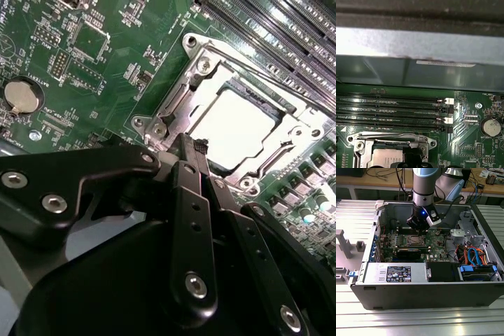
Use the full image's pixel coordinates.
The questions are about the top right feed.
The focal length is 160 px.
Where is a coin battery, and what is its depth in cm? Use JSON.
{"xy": [490, 126], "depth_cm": 17.9}
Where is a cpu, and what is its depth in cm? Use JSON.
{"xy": [387, 158], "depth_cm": 17.3}
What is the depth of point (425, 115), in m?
0.183
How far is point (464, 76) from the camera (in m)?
0.113
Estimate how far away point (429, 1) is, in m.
0.037
